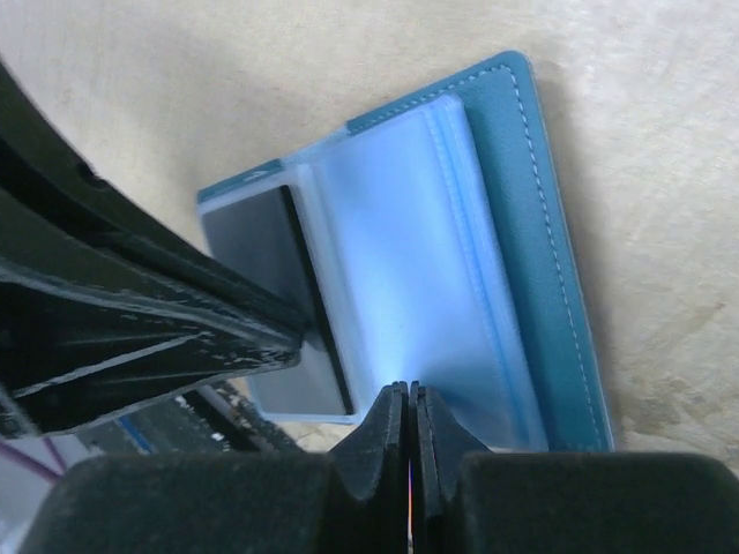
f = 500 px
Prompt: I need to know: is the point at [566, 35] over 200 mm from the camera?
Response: no

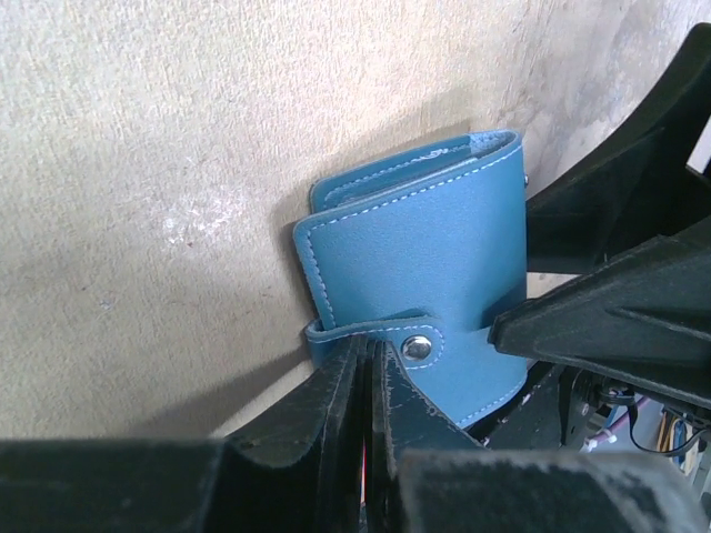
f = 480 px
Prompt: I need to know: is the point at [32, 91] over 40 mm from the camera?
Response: yes

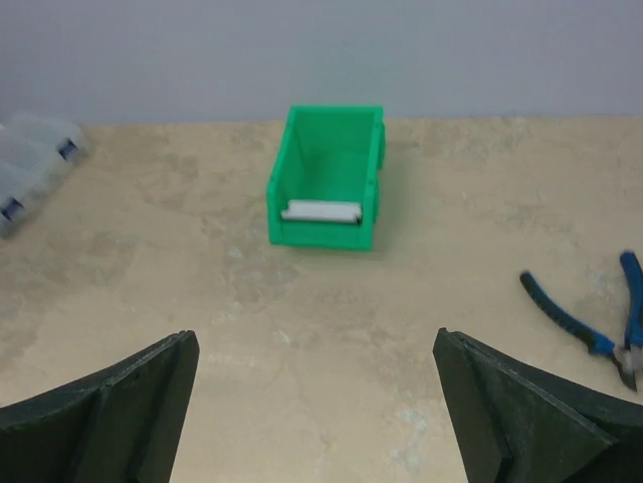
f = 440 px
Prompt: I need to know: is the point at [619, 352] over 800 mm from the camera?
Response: no

